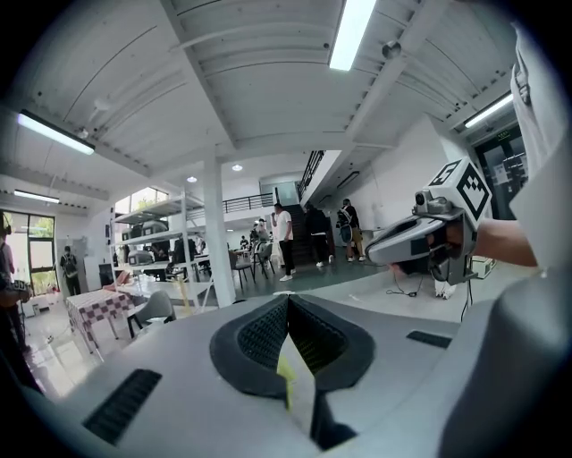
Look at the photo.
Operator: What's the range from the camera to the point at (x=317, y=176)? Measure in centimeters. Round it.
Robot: Depth: 389 centimeters.
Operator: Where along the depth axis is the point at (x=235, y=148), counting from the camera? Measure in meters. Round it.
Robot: The point at (x=235, y=148) sits about 1.97 meters away.
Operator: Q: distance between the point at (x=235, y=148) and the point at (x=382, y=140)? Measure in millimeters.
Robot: Around 2813 millimeters, point to point.
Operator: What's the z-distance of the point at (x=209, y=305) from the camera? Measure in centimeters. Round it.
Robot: The point at (x=209, y=305) sits about 192 centimeters away.
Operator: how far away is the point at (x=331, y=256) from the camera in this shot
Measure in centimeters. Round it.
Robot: Its depth is about 358 centimeters.
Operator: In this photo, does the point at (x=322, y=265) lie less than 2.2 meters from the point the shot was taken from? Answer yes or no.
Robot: no
